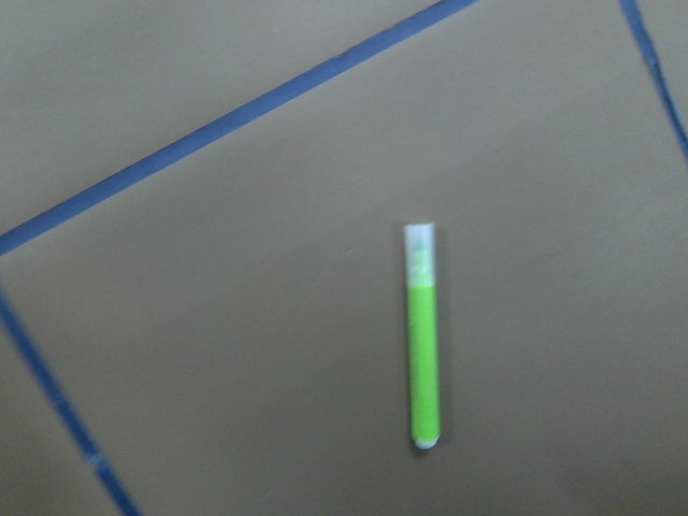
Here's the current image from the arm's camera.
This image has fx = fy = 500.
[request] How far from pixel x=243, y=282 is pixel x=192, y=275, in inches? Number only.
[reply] 1.1
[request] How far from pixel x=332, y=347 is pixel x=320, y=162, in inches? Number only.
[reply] 4.1
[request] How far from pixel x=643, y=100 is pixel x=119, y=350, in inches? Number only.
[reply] 13.0
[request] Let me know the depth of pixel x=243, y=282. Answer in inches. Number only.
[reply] 11.0
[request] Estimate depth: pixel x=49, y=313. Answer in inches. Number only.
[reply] 10.7
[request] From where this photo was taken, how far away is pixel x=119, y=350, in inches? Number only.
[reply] 10.9
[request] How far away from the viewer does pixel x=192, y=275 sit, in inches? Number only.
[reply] 10.9
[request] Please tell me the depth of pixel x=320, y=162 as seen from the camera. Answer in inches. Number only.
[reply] 10.9
